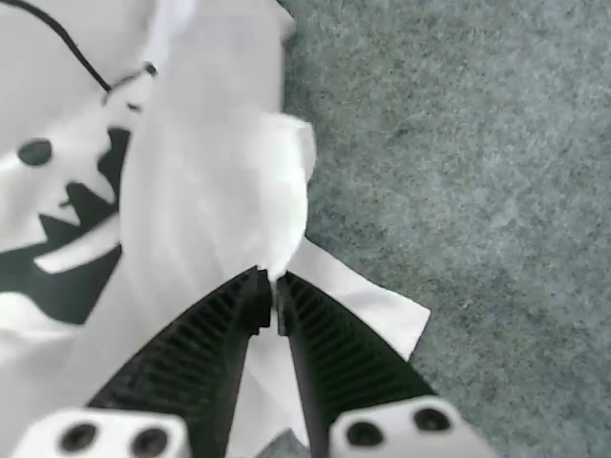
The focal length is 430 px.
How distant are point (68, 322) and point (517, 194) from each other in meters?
0.159

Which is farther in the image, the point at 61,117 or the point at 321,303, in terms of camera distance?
the point at 61,117

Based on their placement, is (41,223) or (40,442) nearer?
(40,442)

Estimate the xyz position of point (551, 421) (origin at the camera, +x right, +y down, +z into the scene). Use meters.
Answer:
(0.087, 0.069, 0.150)

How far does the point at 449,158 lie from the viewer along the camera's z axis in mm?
151

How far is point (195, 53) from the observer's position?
14.8 centimetres

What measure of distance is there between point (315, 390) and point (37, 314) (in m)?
0.110

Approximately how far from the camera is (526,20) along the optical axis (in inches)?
5.89

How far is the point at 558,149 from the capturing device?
0.148 metres

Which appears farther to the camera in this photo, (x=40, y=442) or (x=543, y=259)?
(x=543, y=259)

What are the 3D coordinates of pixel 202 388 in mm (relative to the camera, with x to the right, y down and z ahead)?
(-19, 33, 86)

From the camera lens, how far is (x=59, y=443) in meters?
0.070

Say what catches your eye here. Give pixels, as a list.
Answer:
- white shirt (221, 191)

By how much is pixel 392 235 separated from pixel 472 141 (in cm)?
4.2

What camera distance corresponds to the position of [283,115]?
14.4 centimetres

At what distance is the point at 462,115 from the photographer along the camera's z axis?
5.94 inches

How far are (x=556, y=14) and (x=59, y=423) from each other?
18.2cm

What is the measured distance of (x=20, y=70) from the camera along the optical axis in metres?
0.154
